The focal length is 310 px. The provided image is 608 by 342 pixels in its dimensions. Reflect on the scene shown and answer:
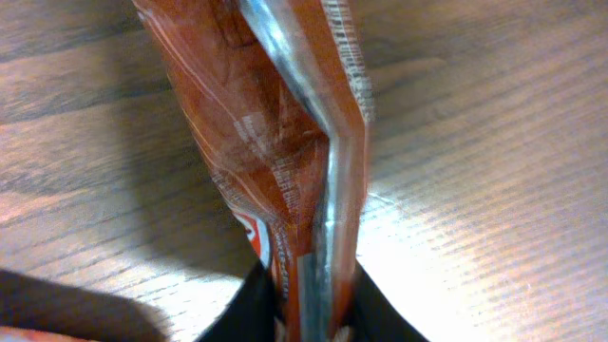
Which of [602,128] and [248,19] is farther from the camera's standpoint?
[602,128]

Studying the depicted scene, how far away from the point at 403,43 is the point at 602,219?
0.096 metres

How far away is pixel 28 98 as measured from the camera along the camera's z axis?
75 millimetres

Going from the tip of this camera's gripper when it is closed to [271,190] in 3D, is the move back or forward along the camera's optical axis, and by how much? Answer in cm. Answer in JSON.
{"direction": "back", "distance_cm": 2.1}

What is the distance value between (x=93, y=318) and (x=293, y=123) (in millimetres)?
89

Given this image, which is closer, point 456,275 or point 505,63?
point 505,63

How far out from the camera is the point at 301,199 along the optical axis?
0.238 ft

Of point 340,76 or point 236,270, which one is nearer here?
point 340,76

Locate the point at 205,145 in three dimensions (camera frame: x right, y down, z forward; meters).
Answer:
(-0.024, -0.006, 0.077)

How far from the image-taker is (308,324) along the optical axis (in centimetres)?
7.1

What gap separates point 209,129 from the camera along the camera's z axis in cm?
7.5

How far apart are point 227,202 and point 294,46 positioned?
0.141ft

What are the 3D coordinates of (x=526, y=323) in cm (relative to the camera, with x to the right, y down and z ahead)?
(8.7, 5.9, 11.7)

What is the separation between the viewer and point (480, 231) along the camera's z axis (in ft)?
0.334

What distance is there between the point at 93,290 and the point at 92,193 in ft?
0.106

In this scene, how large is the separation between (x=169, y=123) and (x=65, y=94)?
26 mm

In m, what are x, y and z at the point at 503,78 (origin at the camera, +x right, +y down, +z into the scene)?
(0.057, -0.026, 0.087)

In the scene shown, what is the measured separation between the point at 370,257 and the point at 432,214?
0.024 m

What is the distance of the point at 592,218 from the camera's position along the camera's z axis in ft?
0.346

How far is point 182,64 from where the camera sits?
71mm

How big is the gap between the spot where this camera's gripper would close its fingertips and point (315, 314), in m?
0.024

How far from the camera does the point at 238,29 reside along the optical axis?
0.221 feet

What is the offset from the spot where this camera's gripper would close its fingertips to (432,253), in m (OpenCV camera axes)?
(0.044, -0.007, 0.008)

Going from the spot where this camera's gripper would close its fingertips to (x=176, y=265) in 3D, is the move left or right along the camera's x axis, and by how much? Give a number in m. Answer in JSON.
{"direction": "left", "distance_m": 0.038}

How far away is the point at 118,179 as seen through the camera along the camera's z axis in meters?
0.084
